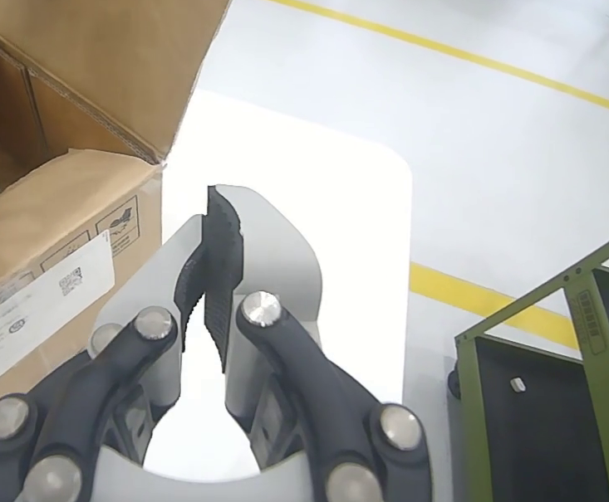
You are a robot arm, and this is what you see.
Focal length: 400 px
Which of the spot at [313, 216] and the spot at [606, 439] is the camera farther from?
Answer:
The spot at [606, 439]
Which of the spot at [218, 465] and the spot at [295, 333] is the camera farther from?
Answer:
The spot at [218, 465]
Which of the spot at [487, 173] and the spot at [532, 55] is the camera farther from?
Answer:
The spot at [532, 55]
